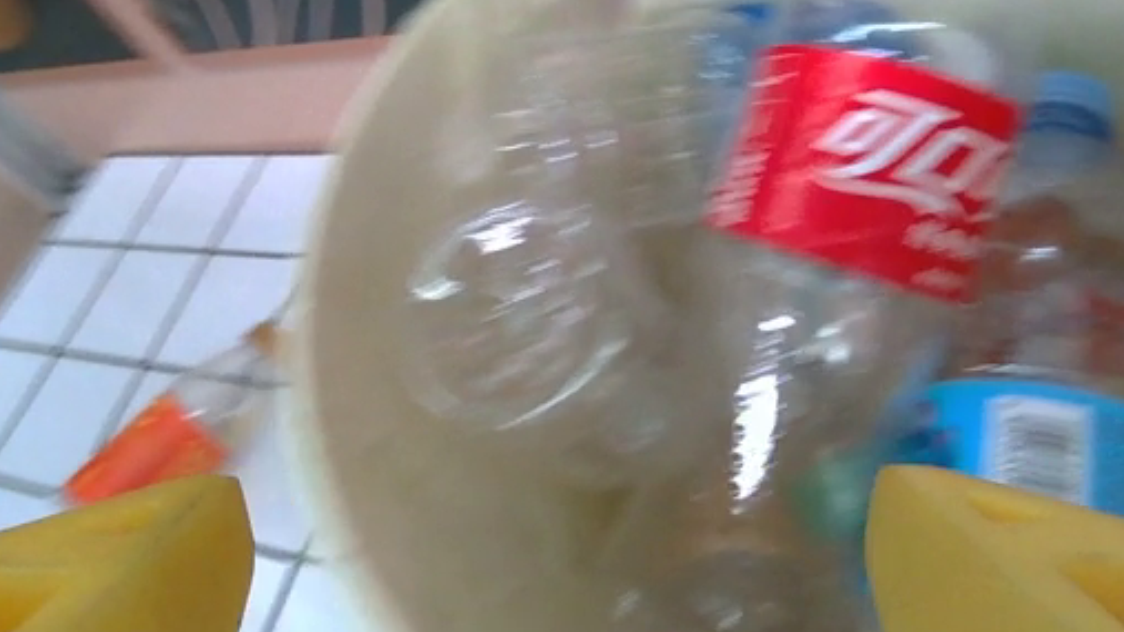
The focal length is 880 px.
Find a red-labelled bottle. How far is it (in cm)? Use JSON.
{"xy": [861, 171], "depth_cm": 18.3}
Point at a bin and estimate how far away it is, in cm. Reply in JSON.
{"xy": [373, 431], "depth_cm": 18.5}
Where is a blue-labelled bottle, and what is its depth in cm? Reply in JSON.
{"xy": [1038, 435], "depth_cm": 17.4}
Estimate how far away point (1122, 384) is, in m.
0.185
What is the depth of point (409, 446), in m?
0.190
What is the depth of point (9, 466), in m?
0.625
